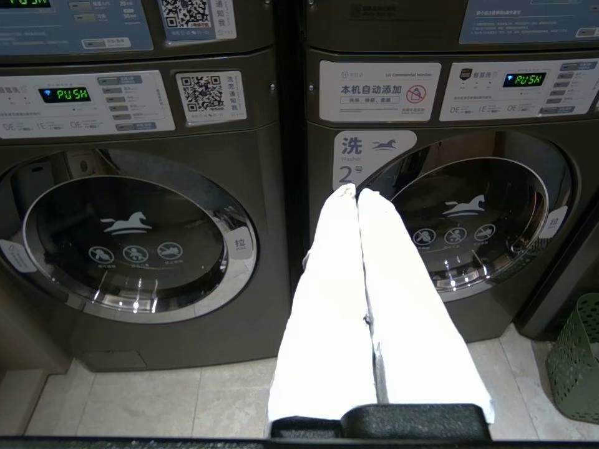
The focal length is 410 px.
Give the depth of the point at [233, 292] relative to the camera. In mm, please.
Roughly 1038 mm.

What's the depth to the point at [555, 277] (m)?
Estimated at 1.140 m.

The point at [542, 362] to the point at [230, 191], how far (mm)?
Approximately 1157 mm.

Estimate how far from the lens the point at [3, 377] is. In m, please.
It's roughly 1.317 m from the lens.

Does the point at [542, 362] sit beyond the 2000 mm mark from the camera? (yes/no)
No.

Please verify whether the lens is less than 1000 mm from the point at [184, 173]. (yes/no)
Yes.

